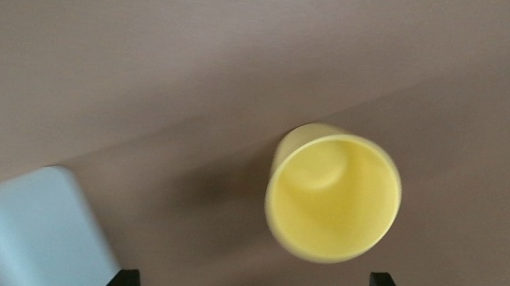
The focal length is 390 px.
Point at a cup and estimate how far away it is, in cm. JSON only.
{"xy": [332, 198], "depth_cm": 28.6}
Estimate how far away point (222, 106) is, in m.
0.285
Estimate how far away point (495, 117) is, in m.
0.304
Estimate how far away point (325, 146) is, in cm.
29.4
